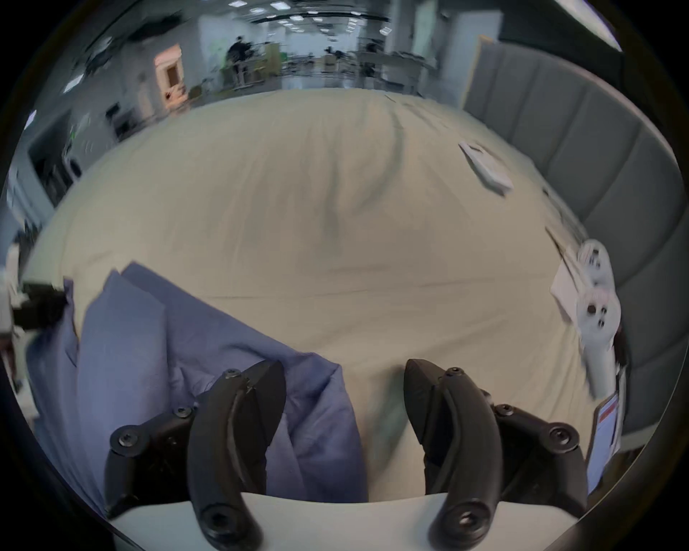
the spot at x=488, y=151 distance from viewpoint - 28.4 centimetres
z offset the spot at x=467, y=201 from the spot at x=495, y=353 - 7.6 centimetres
depth to the spot at x=492, y=390 - 9.0 centimetres
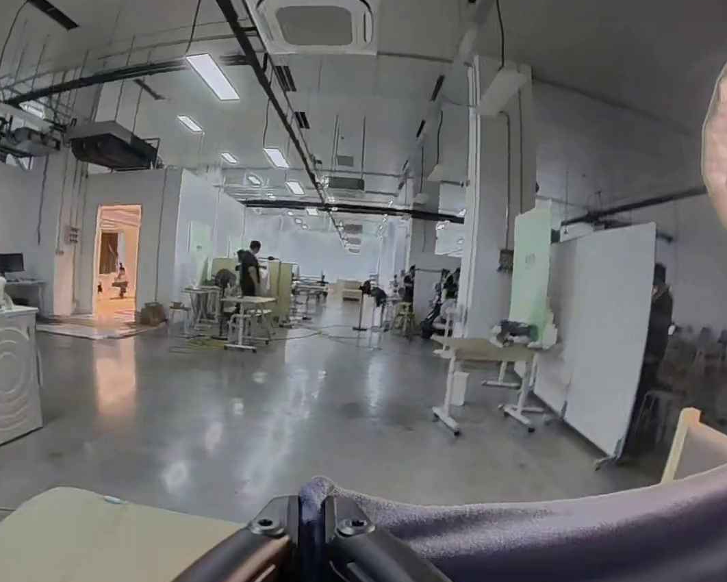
the spot at x=307, y=386 distance from viewpoint - 395.8 centimetres
z offset the spot at x=87, y=298 from the spot at x=557, y=363 - 257.4 centimetres
depth to the spot at x=278, y=216 - 751.4 centimetres
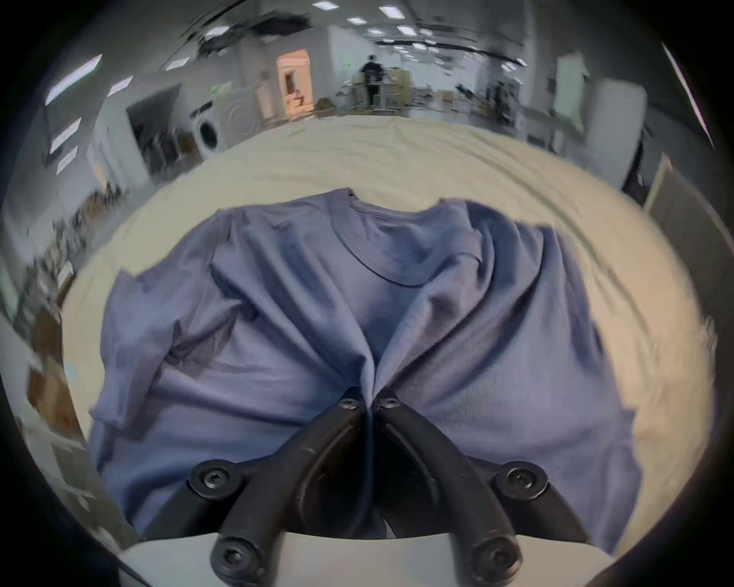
the spot at x=473, y=370 distance from viewpoint - 11.4 centimetres
depth to the spot at x=205, y=375 - 11.6 centimetres
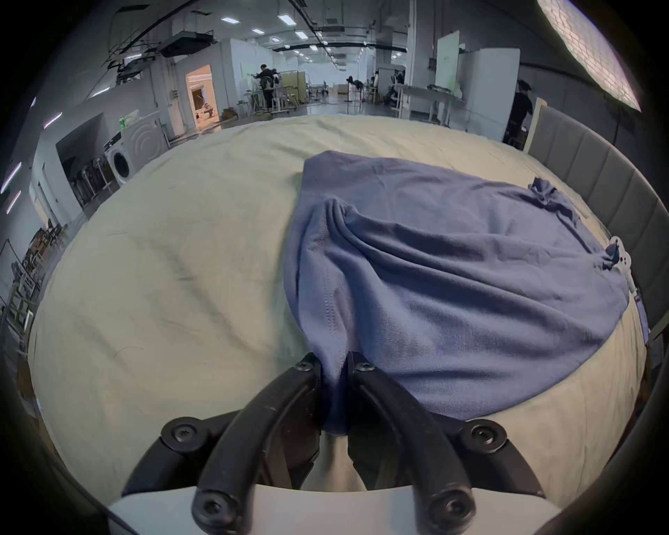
the spot at x=469, y=323 distance from viewpoint - 10.6 centimetres
depth to the spot at x=218, y=370 - 9.1 centimetres
